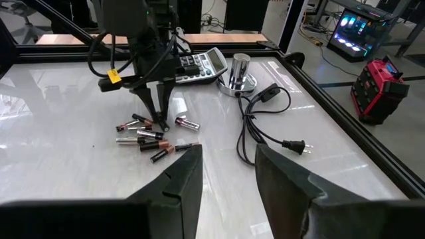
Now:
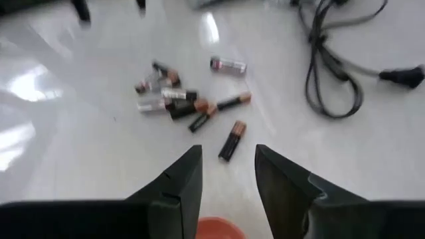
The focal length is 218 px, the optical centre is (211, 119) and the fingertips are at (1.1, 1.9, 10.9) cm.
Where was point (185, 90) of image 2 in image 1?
[155, 132]
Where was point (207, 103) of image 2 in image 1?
[168, 143]
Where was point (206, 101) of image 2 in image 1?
[168, 142]
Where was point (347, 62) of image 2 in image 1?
[264, 134]
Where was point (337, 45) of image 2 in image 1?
[260, 123]
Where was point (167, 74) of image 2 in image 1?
[144, 121]
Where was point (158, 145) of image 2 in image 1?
[125, 167]
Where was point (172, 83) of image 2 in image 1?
[145, 128]
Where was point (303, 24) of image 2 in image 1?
[240, 107]
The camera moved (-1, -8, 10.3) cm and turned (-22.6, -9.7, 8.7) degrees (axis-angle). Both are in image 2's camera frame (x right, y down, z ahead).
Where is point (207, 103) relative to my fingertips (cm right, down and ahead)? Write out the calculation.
Same point in image 1: (168, 143)
Lens distortion: small
With the camera's turn undone = (168, 143) rotated by (22.6, 9.7, -8.7) degrees = (203, 59)
Parallax in y = 59 - 103 = -44 px
Pixels from centre = 59 - 119 = -60 px
Depth = (focal length * move down - pixels from centre * move ahead) / parallax = (218 * (-8) - (-60) * 10.3) / (-44) = (-1744 - (-618)) / (-44) = -1126 / (-44) = 25.6 cm
Right of the camera = (x - centre x) * depth / focal length = (207 - 211) * 25.6 / 218 = -0.5 cm
Down from the camera = (y - centre y) * depth / focal length = (103 - 119) * 25.6 / 218 = -1.9 cm
Offset = (right, down, depth) - fingertips = (-0.5, -1.9, 25.6) - (1.1, 1.9, 10.9) = (-1.6, -3.8, 14.7) cm
Between the fingers? no
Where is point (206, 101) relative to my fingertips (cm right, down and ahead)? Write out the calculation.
Same point in image 1: (168, 142)
Lens distortion: small
With the camera's turn undone = (168, 142) rotated by (22.6, 9.7, -8.7) degrees = (202, 58)
Parallax in y = 58 - 101 = -43 px
Pixels from centre = 58 - 119 = -61 px
Depth = (focal length * move down - pixels from centre * move ahead) / parallax = (218 * (-8) - (-61) * 10.3) / (-43) = (-1744 - (-628.3)) / (-43) = -1115.7 / (-43) = 25.9 cm
Right of the camera = (x - centre x) * depth / focal length = (206 - 211) * 25.9 / 218 = -0.6 cm
Down from the camera = (y - centre y) * depth / focal length = (101 - 119) * 25.9 / 218 = -2.1 cm
Offset = (right, down, depth) - fingertips = (-0.6, -2.1, 25.9) - (1.1, 1.9, 10.9) = (-1.7, -4.0, 15.0) cm
Between the fingers? no
